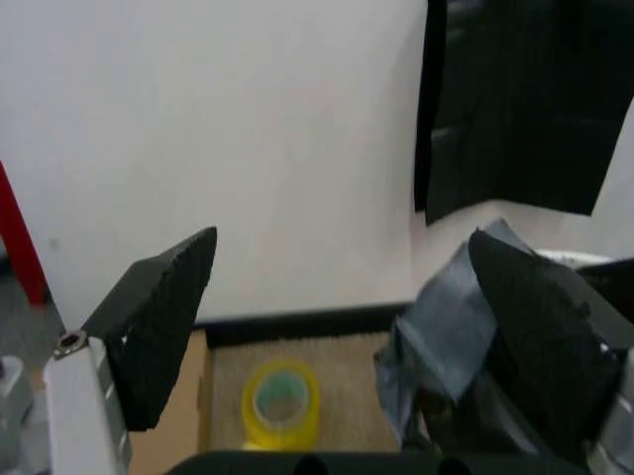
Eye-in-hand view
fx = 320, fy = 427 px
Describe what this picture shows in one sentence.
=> Between the two dark fingers of an open gripper, a yellow roll of tape sits on a tan surface in front of a plain white panel, with crumpled grey and black material to the right and a black sheet hanging above it.
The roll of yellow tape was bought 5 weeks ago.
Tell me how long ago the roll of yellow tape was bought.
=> 5 weeks ago
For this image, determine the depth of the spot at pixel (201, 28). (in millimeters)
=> Maybe 423 mm.
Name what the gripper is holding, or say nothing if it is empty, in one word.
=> Nothing
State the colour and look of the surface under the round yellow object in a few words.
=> A tan, brownish surface
